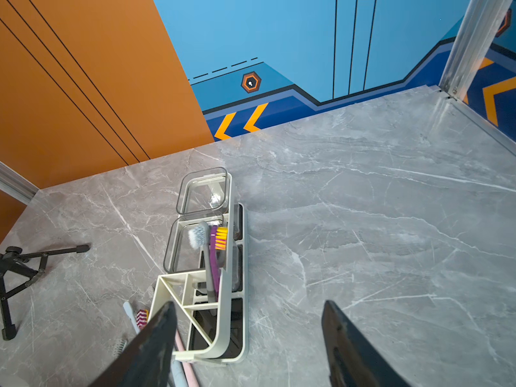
The grey brush @ (206, 247) lies ahead of the gripper tips, along the gripper axis, by 9 centimeters.
To reach the white toothbrush holder @ (229, 302), the hand has to go left.
Measured against the claw, the grey brush @ (206, 247) lies left.
